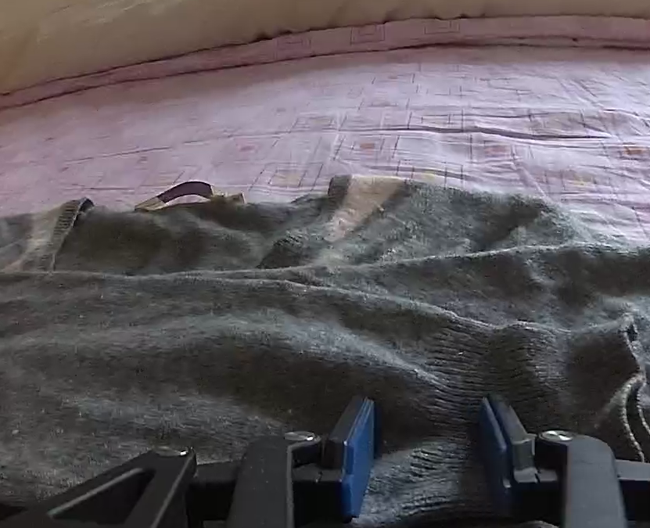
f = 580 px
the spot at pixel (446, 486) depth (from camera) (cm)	13.1
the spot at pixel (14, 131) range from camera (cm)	59.6
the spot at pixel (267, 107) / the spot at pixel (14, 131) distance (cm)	33.6
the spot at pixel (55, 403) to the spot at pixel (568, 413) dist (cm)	16.2
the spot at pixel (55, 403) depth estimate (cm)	18.0
